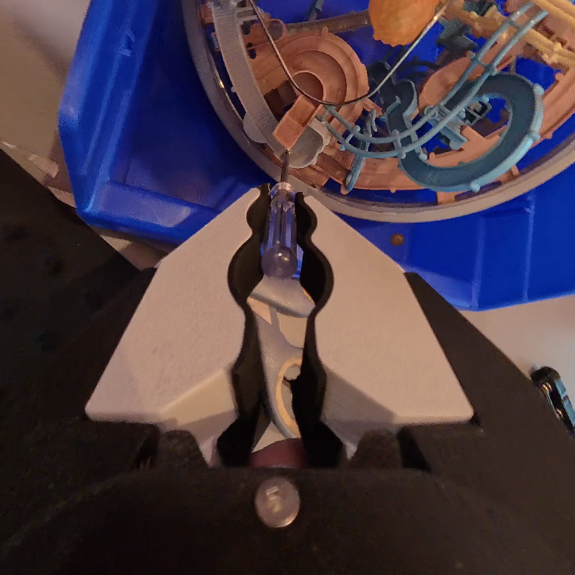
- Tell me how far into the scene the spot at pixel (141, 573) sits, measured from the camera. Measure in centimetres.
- Approximately 4.8 cm.
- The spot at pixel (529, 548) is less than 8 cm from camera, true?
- Yes.
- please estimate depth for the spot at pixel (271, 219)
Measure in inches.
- Approximately 4.8 in.
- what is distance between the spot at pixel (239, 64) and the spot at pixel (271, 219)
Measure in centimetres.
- Approximately 8.0 cm.
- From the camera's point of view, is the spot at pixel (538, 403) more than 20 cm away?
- No.
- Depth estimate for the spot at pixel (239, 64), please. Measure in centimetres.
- Approximately 15.3 cm.
